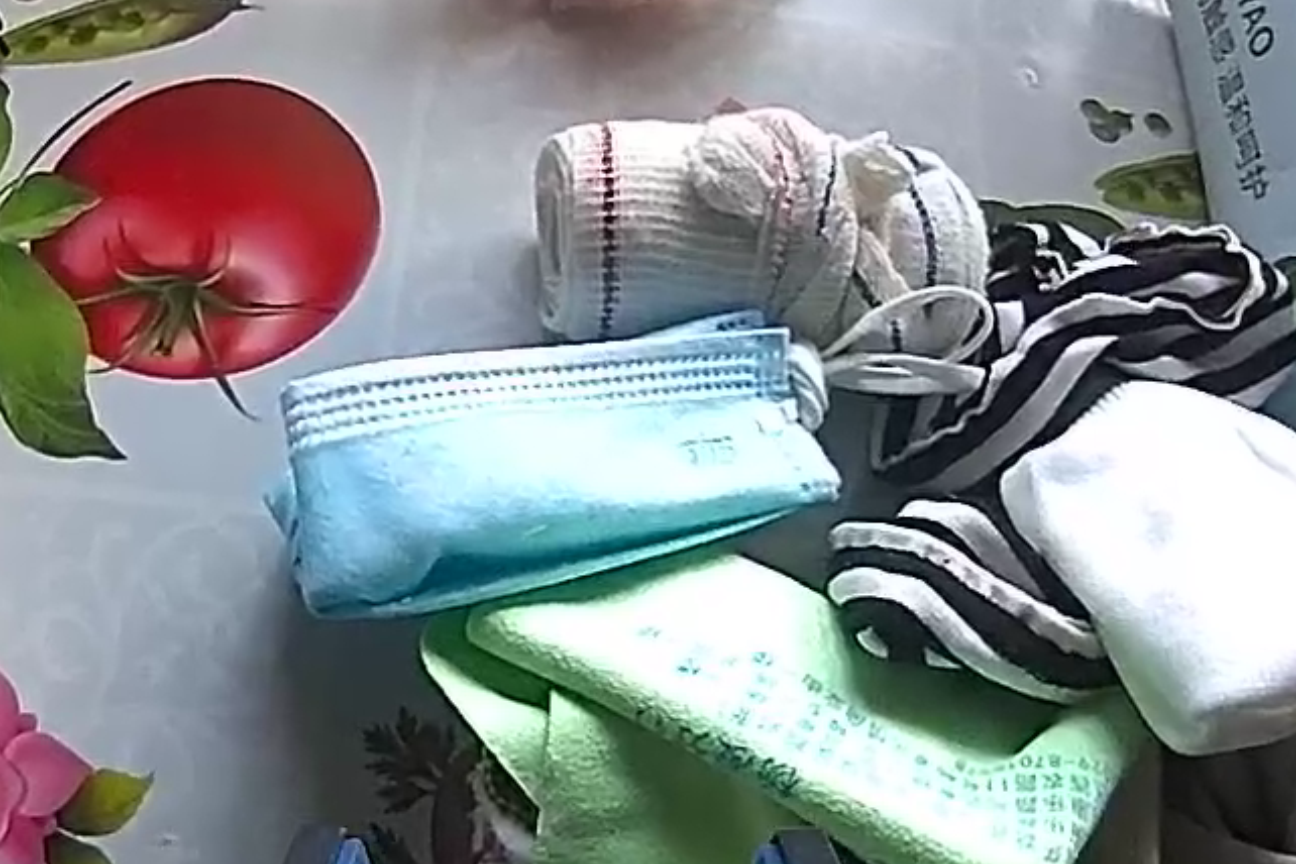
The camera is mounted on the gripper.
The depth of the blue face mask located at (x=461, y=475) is 7 inches.
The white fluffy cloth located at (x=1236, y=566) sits 6 inches from the camera.
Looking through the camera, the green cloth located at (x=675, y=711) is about 6 inches away.
